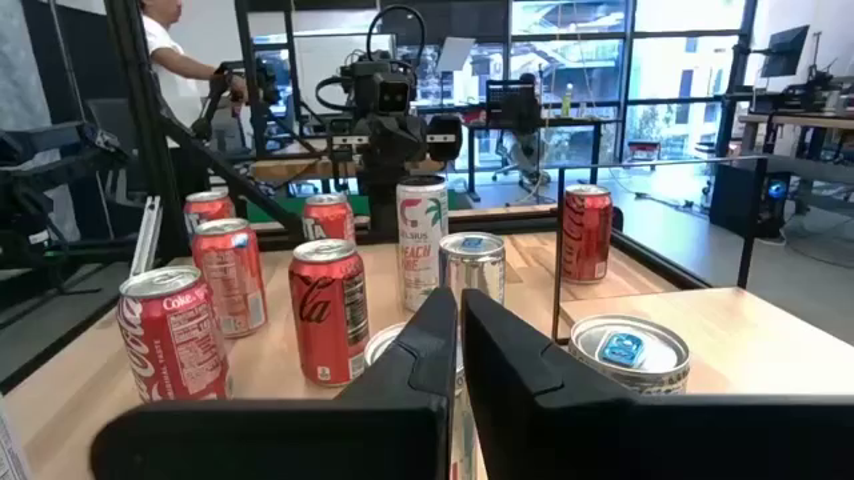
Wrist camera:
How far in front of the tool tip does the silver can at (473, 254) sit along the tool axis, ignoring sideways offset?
~8 inches

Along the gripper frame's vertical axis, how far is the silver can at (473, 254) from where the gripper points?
3 inches down

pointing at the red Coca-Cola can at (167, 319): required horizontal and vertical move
8 inches to the left and 4 inches down

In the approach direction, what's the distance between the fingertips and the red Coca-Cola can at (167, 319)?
~7 inches

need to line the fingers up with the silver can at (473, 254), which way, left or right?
right

